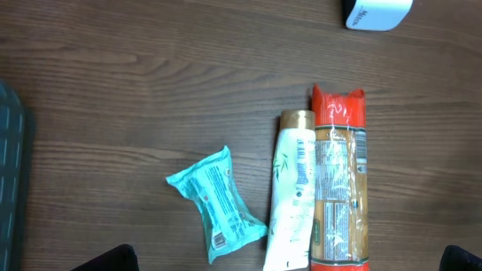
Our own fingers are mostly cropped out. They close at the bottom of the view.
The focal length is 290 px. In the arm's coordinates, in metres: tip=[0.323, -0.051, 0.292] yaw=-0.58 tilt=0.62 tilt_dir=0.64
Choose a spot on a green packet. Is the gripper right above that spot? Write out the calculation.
Green packet: at (205, 182)
Going straight down, the gripper lands at: (230, 212)
Offset right in the image ≈ -0.032 m
Offset up in the image ≈ 0.035 m
Image right, in the arm's axes = (cos(yaw), sin(yaw)) = (cos(-0.58), sin(-0.58)) = (0.836, -0.548)
Image up, in the arm's axes = (-sin(yaw), cos(yaw)) = (0.548, 0.836)
Move = offset right · image right + offset up · image up = -0.032 · (0.836, -0.548) + 0.035 · (0.548, 0.836) = (-0.008, 0.047) m
New position = tip + move = (0.323, -0.051) + (-0.008, 0.047) = (0.315, -0.004) m
Distance to move = √((-0.008)² + 0.047²) = 0.048 m
Lined up (within 0.02 m)? 0.048 ≥ 0.02, so no
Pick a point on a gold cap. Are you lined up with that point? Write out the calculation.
Gold cap: at (297, 119)
Going straight down, the gripper lands at: (230, 212)
Offset right in the image ≈ 0.081 m
Offset up in the image ≈ 0.120 m
Image right, in the arm's axes = (cos(yaw), sin(yaw)) = (cos(-0.58), sin(-0.58)) = (0.836, -0.548)
Image up, in the arm's axes = (-sin(yaw), cos(yaw)) = (0.548, 0.836)
Move = offset right · image right + offset up · image up = 0.081 · (0.836, -0.548) + 0.120 · (0.548, 0.836) = (0.133, 0.056) m
New position = tip + move = (0.323, -0.051) + (0.133, 0.056) = (0.456, 0.005) m
Distance to move = √(0.133² + 0.056²) = 0.144 m
Lined up (within 0.02 m)? 0.144 ≥ 0.02, so no
